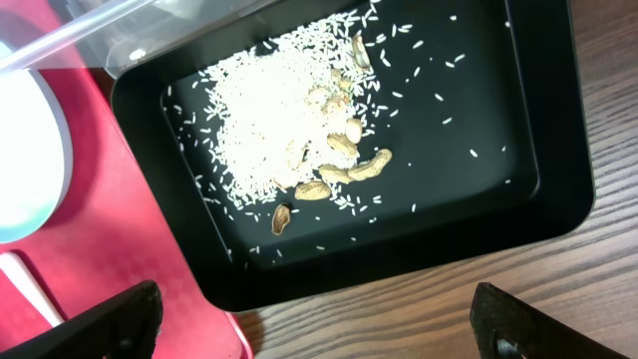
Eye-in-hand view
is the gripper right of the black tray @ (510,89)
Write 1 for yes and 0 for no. 0
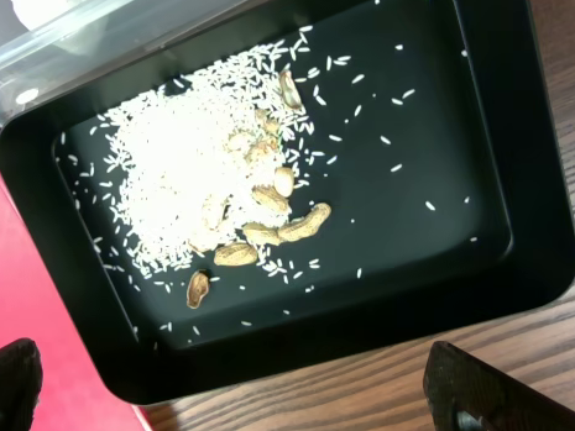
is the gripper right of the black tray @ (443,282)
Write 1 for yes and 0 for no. 0
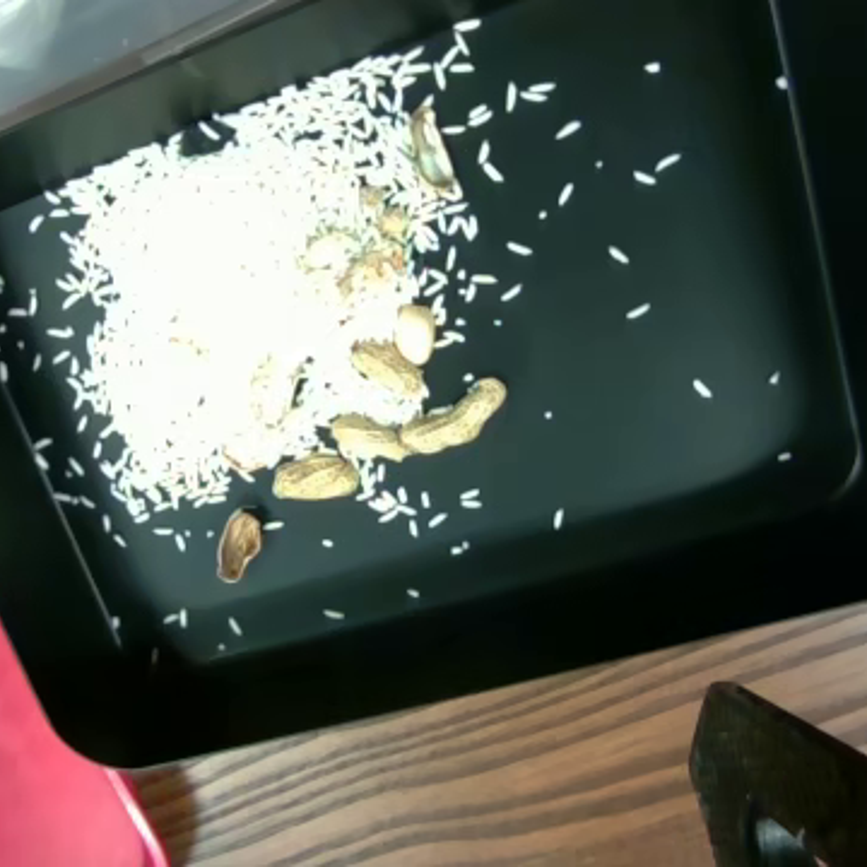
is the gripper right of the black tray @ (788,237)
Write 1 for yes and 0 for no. 0
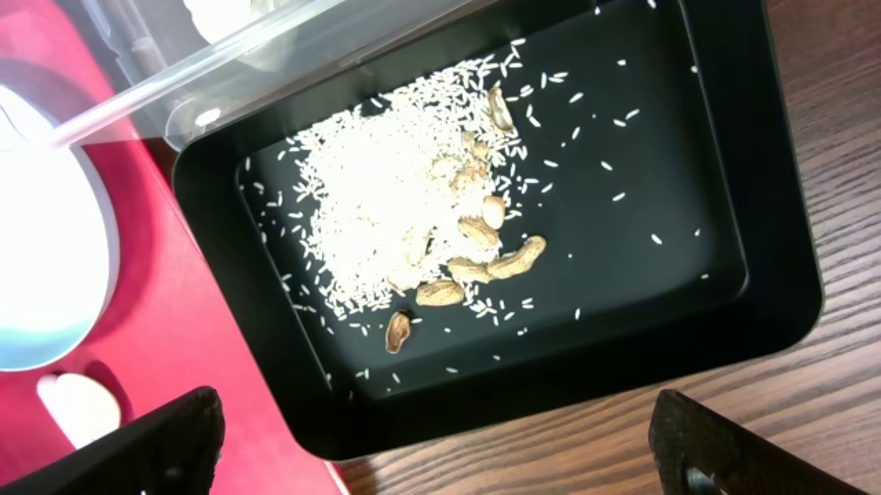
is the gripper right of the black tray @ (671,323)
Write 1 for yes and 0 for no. 0
